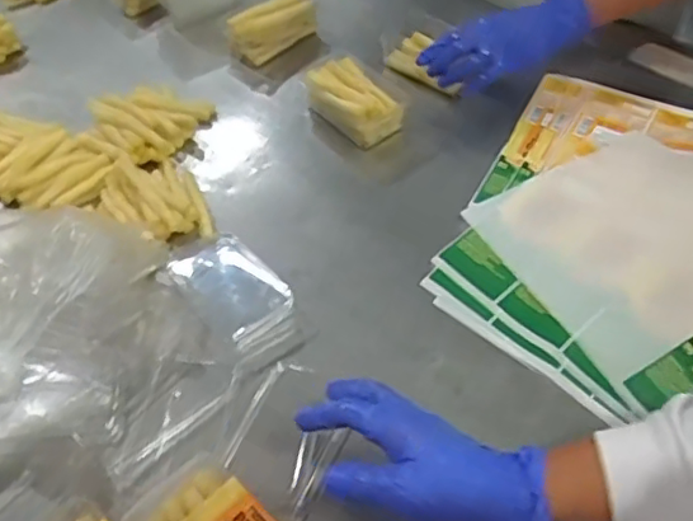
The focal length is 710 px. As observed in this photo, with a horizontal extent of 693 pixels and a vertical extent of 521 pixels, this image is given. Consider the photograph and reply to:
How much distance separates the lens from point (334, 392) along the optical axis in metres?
0.519

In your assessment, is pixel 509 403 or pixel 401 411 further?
pixel 509 403

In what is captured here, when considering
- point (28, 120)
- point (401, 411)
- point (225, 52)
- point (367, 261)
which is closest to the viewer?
point (401, 411)

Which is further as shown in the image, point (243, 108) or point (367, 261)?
point (243, 108)

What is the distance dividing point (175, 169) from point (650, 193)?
0.481 meters

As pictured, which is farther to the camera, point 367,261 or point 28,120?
point 28,120

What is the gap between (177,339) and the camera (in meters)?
0.628

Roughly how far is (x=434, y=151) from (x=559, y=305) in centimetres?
24.0

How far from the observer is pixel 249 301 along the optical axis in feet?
2.089

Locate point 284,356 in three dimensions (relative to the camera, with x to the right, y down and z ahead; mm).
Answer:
(-53, 82, 615)

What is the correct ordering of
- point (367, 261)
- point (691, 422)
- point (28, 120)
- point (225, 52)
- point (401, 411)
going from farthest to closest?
point (225, 52) > point (28, 120) > point (367, 261) > point (401, 411) > point (691, 422)

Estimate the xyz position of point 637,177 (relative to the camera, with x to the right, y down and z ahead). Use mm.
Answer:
(291, -83, 703)

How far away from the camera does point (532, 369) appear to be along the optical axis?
1.965 ft

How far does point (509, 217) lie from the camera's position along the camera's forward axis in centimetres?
67.4

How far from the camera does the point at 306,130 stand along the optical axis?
79.1cm

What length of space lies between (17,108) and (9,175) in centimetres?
13.7

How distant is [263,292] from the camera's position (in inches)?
25.25

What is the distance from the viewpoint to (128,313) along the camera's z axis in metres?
0.648

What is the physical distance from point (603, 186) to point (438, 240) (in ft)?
0.570

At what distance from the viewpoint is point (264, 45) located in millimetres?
860

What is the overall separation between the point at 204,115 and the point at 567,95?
41.7 centimetres

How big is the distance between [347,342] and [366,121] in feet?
0.815

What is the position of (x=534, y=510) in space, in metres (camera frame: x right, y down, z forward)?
(0.105, 0.139, 0.400)
